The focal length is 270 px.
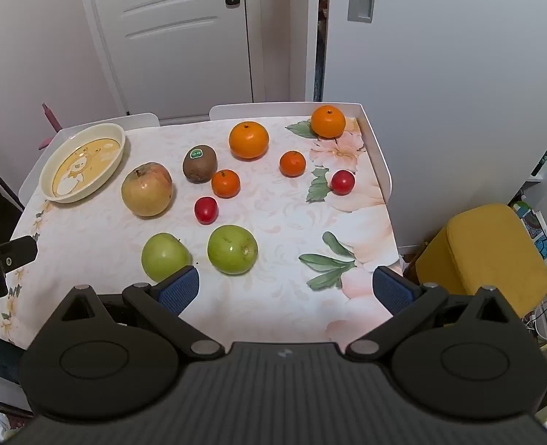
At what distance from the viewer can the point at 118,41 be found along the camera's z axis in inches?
37.81

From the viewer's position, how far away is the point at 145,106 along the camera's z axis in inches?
51.53

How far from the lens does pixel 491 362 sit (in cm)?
4.1

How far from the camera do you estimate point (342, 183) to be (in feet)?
1.125

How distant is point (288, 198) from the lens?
35.6cm

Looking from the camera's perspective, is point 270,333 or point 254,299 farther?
point 254,299

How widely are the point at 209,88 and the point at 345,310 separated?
1313 millimetres

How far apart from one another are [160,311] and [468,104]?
27.60 inches

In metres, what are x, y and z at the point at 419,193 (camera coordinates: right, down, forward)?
(0.447, -0.084, 0.744)

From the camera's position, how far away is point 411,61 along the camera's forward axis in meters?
0.407

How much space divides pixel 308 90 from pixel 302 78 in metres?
0.049

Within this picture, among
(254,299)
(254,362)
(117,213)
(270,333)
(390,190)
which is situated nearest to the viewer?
(254,362)

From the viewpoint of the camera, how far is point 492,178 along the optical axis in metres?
0.683

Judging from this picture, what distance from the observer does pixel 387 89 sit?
467 millimetres

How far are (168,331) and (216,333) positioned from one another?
0.214 meters

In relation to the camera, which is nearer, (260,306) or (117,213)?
(260,306)

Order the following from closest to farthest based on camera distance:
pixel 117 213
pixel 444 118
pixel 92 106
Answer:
pixel 117 213, pixel 444 118, pixel 92 106

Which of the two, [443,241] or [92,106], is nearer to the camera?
[443,241]

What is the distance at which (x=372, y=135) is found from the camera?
0.375 metres

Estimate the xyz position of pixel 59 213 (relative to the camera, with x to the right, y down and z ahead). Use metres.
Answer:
(-0.365, -0.008, 0.357)

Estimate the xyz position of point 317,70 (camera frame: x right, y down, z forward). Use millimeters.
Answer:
(81, -284, 449)

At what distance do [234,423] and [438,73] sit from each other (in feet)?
2.019

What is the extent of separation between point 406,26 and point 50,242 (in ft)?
2.324
